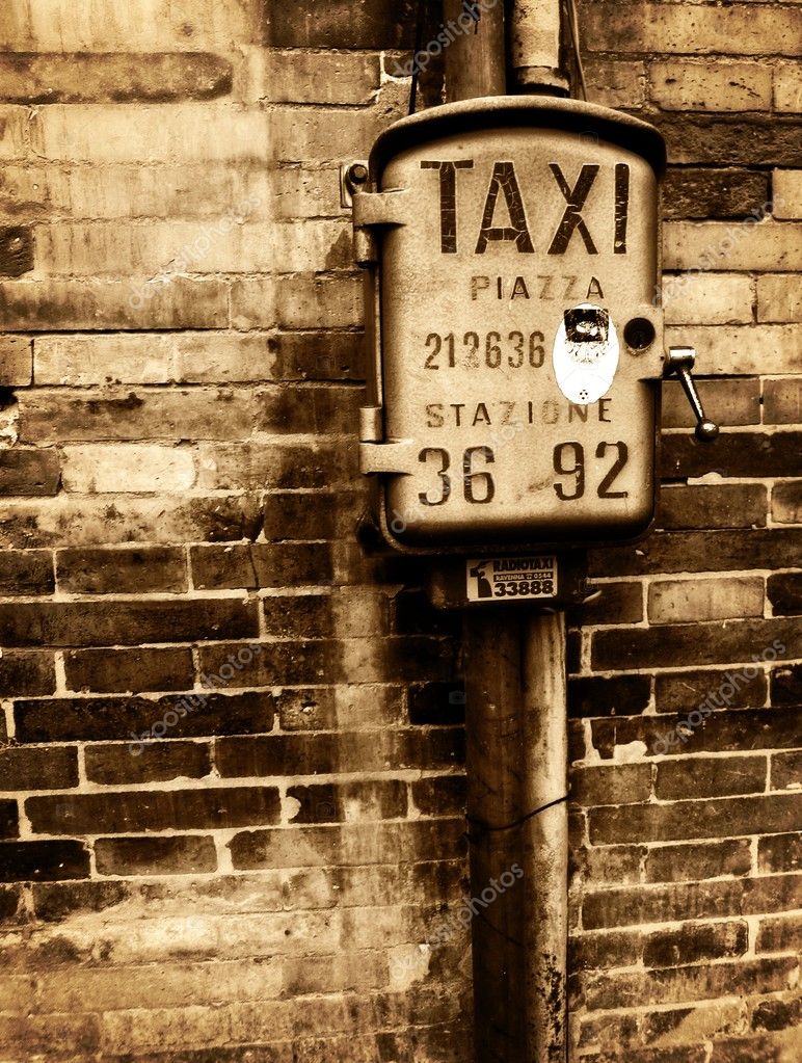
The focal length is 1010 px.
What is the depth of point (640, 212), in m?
0.865
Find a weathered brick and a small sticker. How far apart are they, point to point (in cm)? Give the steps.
Weathered brick: pixel (141, 718), depth ~ 105.8 cm
Small sticker: pixel (585, 354), depth ~ 86.4 cm
Difference across the image ~ 55.0 cm
Depth difference = 105.8 - 86.4 = 19.4 cm
Distance = sqrt(difference across the image**2 + depth difference**2) = sqrt(55.0**2 + 19.4**2) = 58.3 cm
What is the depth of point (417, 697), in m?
1.077
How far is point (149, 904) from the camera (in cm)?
108.2
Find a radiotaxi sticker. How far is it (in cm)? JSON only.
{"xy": [511, 579], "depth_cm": 92.7}
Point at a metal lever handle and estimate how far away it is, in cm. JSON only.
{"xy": [683, 372], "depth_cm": 91.4}
